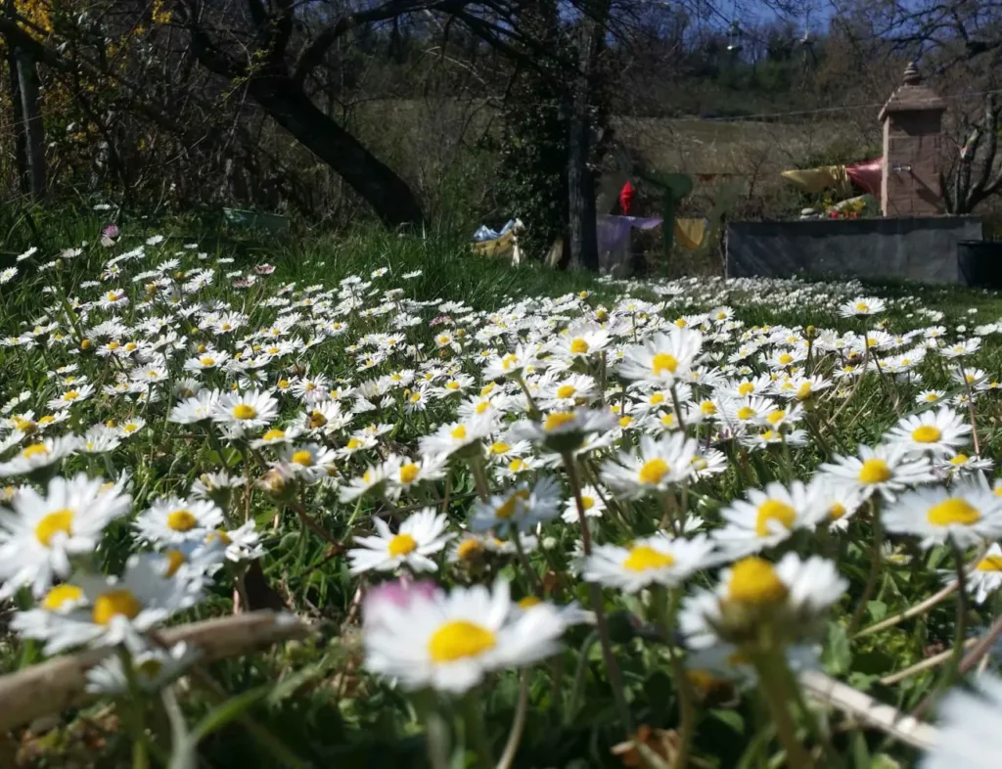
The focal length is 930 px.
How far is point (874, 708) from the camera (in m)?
0.167
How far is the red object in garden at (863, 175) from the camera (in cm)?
410.5
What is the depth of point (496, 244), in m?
2.863
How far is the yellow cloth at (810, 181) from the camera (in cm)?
435.2
